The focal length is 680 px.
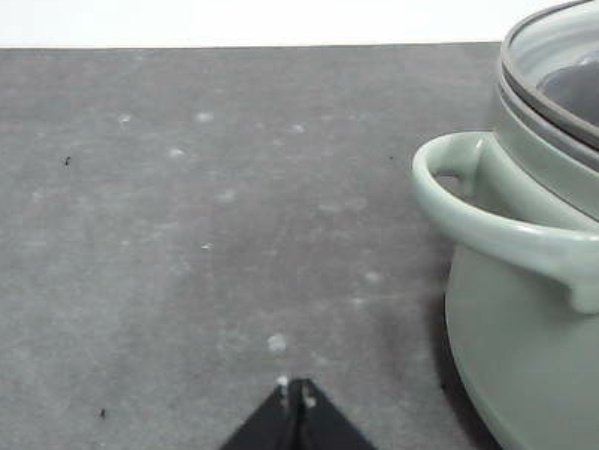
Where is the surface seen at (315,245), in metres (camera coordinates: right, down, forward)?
(0.010, 0.012, 0.396)

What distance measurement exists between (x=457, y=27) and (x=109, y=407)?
0.619 metres

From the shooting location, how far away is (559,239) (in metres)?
0.172

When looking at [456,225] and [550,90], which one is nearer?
[456,225]

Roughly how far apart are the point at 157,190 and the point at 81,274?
0.104 m

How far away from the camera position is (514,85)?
21.9 centimetres

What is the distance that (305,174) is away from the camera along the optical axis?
18.83 inches

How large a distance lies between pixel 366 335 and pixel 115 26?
54.6cm

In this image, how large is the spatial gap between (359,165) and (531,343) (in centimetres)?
29.4

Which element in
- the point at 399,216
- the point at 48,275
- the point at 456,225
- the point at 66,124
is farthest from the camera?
the point at 66,124

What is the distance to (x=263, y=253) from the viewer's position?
0.388 metres

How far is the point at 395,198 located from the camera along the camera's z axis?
0.446 meters

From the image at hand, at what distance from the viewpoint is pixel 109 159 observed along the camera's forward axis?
50.1cm

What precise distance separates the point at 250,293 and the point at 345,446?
257 mm

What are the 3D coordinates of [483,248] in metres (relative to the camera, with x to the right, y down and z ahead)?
(0.049, 0.006, 0.181)

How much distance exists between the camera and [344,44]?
764 millimetres

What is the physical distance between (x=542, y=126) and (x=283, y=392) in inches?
4.84

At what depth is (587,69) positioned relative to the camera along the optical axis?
0.950ft

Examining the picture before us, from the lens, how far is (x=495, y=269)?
225mm

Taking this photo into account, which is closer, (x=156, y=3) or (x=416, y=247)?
(x=416, y=247)

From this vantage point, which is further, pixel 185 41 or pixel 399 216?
pixel 185 41

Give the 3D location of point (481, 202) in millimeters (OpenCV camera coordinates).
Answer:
(60, -7, 227)

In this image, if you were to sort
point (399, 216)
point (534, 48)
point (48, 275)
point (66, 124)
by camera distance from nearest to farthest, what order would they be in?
point (534, 48)
point (48, 275)
point (399, 216)
point (66, 124)
